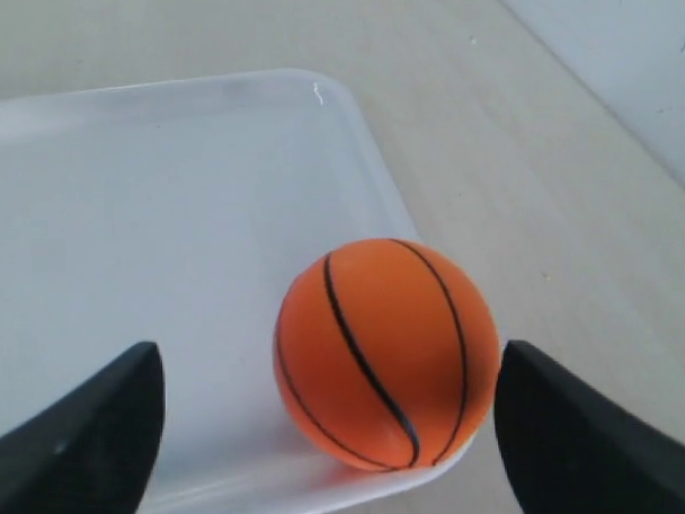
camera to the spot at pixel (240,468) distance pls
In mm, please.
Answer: Relative to the camera, the spot at pixel (240,468) sits at a depth of 161 millimeters.
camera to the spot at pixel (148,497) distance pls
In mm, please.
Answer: Relative to the camera, the spot at pixel (148,497) sits at a depth of 155 millimeters.
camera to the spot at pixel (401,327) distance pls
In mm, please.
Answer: Relative to the camera, the spot at pixel (401,327) sits at a depth of 127 millimeters.
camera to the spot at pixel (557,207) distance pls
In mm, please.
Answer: Relative to the camera, the spot at pixel (557,207) sits at a depth of 242 millimeters.
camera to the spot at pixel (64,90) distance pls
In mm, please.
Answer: Relative to the camera, the spot at pixel (64,90) sits at a depth of 264 millimeters.
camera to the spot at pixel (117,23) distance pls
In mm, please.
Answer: Relative to the camera, the spot at pixel (117,23) sits at a depth of 305 millimeters.
